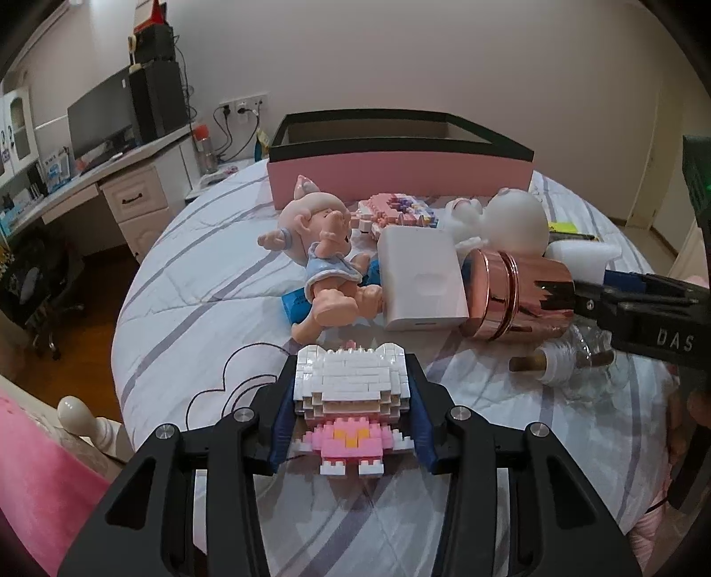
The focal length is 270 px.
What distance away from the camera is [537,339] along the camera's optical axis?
0.108 meters

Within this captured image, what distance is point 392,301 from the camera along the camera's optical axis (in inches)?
4.75

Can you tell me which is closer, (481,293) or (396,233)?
(481,293)

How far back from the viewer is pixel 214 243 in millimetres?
193

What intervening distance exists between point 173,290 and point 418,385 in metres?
0.159

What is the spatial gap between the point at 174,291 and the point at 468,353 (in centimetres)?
17.8

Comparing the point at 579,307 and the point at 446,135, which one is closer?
the point at 579,307

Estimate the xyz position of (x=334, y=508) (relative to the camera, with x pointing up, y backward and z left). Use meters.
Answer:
(-0.076, -0.074, 0.005)

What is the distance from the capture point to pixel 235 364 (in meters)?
0.118

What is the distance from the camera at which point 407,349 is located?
0.123 meters

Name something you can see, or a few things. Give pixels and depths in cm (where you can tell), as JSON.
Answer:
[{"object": "white case", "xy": [422, 284], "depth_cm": 12.1}, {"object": "doll", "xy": [329, 262], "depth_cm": 11.6}, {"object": "clear glass bottle", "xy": [573, 369]}, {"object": "rose-gold cylinder", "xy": [516, 298], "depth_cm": 10.1}, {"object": "desk", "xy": [89, 187]}]

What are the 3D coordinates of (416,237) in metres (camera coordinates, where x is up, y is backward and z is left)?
(0.027, -0.131, -0.033)

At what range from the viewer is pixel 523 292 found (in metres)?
0.101

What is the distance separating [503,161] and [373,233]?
180 millimetres

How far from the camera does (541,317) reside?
102mm

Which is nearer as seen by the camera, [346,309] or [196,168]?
[346,309]

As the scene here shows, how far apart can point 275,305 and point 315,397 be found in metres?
0.071

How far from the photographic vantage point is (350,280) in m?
0.120
